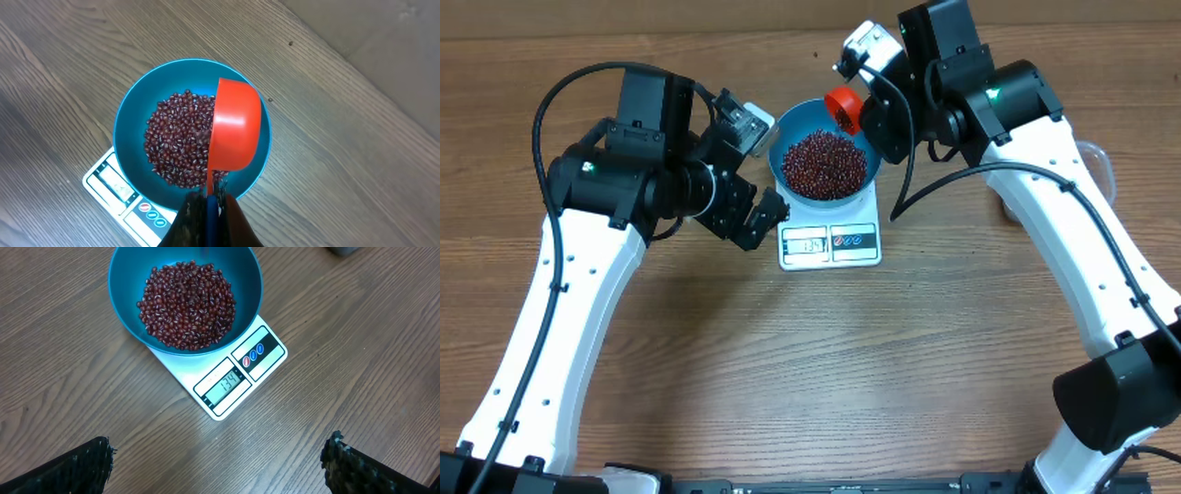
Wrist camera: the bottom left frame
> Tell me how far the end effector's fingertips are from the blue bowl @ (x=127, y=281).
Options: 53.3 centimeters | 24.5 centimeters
24.5 centimeters
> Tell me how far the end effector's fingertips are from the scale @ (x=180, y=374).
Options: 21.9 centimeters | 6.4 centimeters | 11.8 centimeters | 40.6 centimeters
21.9 centimeters
